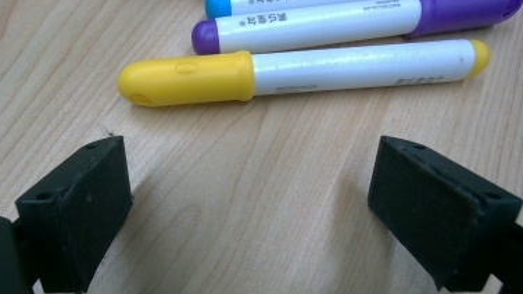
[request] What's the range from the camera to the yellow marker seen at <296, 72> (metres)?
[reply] Roughly 0.104 m
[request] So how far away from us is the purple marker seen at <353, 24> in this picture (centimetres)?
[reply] Roughly 11.5 cm
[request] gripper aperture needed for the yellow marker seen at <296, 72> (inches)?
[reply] Roughly 0.6 in
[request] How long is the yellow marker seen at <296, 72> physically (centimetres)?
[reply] Roughly 13.3 cm
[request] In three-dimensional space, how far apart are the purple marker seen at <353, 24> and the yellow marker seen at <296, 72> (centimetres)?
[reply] Roughly 3.4 cm
